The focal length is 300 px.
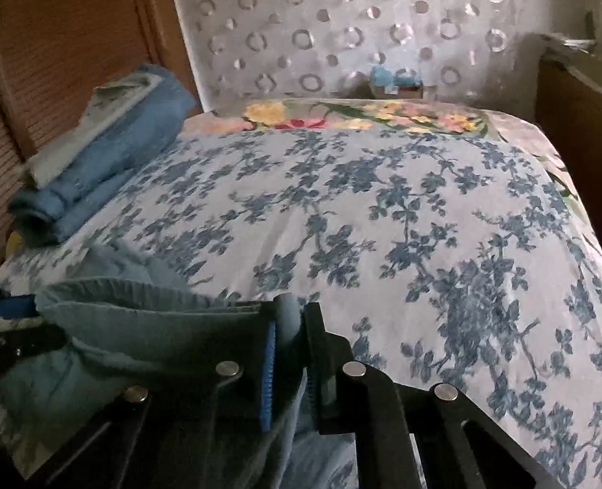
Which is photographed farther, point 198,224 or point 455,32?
point 455,32

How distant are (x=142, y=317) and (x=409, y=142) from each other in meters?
0.32

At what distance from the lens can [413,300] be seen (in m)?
0.17

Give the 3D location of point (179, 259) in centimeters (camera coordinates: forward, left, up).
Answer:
(23.0, 9.9, -1.2)

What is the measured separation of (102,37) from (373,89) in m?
1.44

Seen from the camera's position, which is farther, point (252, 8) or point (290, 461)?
point (252, 8)

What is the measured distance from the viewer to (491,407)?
11.6 cm

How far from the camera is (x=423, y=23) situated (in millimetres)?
1302

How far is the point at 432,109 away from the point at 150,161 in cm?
110.7

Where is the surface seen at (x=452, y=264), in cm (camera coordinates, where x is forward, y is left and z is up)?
(19.0, -10.6, -1.4)

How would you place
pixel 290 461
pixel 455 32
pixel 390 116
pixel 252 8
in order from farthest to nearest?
pixel 252 8 → pixel 455 32 → pixel 390 116 → pixel 290 461

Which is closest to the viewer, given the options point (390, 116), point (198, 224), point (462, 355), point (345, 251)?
point (462, 355)

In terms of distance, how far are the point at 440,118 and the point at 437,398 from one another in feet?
3.87

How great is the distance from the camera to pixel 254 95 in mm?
1962

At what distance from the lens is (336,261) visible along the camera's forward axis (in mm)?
207

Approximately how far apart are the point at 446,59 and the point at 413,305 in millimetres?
1858

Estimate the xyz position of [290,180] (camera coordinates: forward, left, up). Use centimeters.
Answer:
(29.3, 1.1, 6.3)

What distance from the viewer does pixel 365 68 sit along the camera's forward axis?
1.63 m

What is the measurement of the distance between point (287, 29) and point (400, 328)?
1996mm

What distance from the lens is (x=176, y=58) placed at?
164.0cm

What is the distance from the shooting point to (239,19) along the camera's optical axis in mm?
1555

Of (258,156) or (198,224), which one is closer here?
(198,224)

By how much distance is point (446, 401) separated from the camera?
0.06 m
